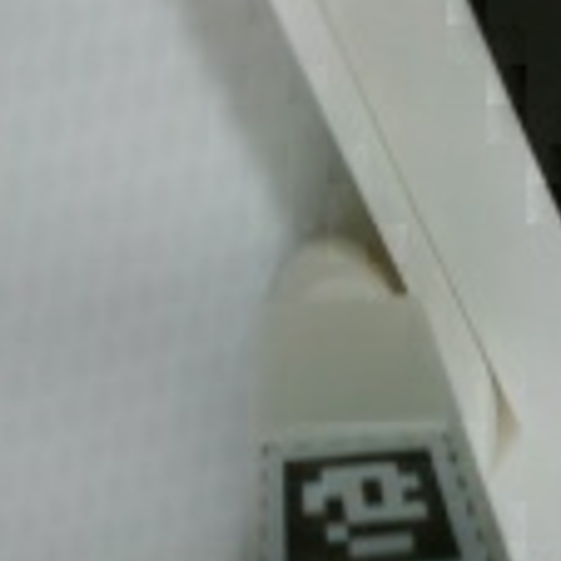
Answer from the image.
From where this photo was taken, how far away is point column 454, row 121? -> 147 millimeters
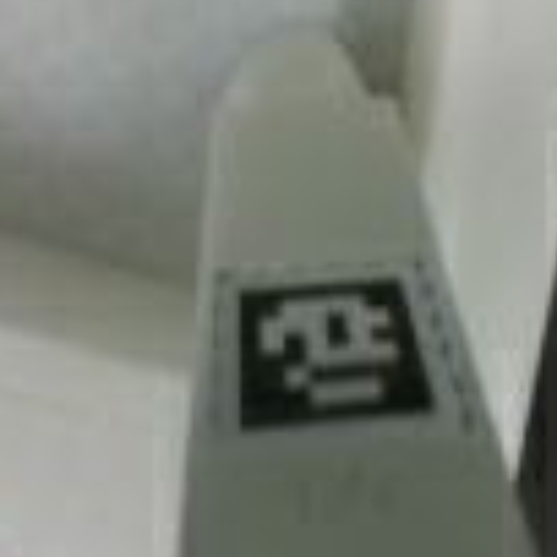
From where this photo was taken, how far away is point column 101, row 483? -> 160 millimeters
